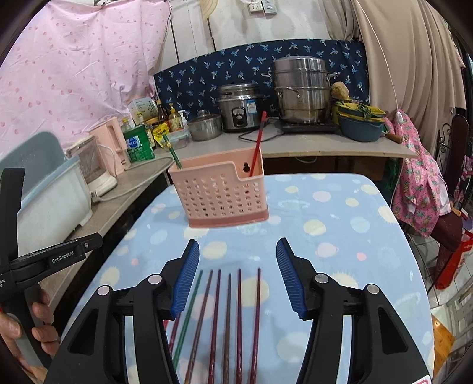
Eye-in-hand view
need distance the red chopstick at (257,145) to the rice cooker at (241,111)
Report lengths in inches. about 22.8 inches
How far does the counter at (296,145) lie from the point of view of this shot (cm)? about 66.7 centimetres
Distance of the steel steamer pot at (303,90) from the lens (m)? about 0.642 metres
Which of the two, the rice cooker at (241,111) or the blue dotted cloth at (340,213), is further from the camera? the rice cooker
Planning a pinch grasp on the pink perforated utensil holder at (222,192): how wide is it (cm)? about 17.9 centimetres
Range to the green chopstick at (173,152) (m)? about 0.384 metres
